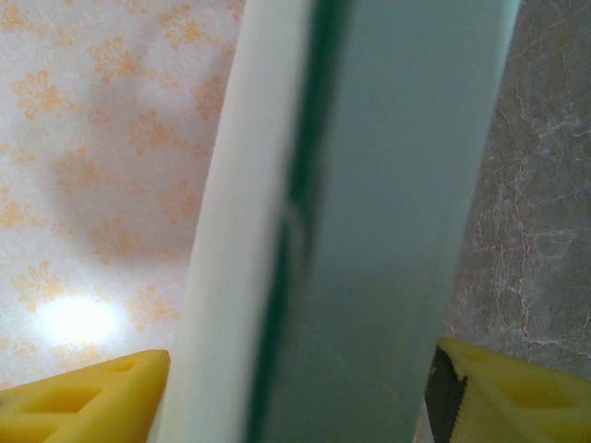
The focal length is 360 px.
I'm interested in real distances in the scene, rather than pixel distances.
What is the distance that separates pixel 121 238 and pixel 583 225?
0.451 meters

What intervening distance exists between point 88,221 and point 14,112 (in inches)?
5.64

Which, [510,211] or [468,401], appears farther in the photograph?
[510,211]

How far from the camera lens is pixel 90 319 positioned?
441 mm

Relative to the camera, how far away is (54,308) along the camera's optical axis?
42.7 cm

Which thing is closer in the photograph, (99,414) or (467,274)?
(99,414)

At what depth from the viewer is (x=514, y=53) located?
0.308 m

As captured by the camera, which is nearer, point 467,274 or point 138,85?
point 467,274

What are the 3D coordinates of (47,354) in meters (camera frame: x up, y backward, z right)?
(-0.157, -0.427, -0.289)

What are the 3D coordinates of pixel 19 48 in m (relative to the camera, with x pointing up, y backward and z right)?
(0.194, -0.402, -0.303)

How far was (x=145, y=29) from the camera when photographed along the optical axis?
0.447m

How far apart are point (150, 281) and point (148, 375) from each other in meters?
0.412

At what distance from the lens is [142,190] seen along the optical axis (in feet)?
1.491

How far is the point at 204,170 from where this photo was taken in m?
0.478

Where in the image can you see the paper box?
[370,231]

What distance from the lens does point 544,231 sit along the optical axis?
0.790 feet

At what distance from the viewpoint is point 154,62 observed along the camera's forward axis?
1.483 ft

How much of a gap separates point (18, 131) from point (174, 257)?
0.737 feet
